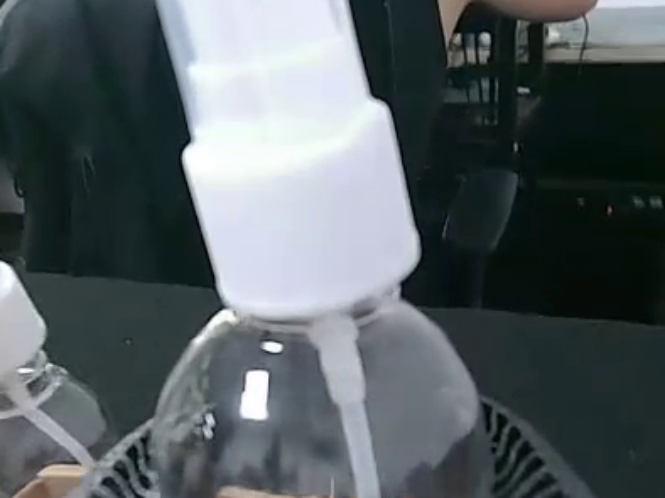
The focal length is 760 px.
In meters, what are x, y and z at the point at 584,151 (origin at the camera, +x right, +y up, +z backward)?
(0.551, 0.214, -1.662)

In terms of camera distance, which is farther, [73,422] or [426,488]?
[73,422]

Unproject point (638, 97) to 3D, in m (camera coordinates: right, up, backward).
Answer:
(0.625, 0.310, -1.555)

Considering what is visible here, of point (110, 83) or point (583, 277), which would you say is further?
point (583, 277)

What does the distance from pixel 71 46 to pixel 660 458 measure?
54.0cm

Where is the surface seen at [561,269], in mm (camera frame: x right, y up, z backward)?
(509, -45, -1686)

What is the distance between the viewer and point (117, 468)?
10.6 cm

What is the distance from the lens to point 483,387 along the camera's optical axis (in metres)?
0.314

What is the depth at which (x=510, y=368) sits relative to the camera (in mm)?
323

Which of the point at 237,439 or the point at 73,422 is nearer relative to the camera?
the point at 237,439

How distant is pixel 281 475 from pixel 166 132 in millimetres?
588

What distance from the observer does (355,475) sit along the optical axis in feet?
0.318

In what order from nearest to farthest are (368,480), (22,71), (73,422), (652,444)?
(368,480) < (73,422) < (652,444) < (22,71)

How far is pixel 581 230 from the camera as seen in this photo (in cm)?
174.3

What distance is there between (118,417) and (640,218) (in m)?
1.599

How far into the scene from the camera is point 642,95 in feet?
5.091

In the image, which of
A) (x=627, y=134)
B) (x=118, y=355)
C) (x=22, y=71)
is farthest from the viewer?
(x=627, y=134)

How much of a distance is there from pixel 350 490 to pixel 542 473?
0.026 meters

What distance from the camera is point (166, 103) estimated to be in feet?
2.114

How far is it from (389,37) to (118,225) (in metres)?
0.286

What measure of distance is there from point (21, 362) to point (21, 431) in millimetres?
14

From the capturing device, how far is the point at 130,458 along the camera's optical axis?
4.26 inches

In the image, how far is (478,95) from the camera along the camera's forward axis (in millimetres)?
1412
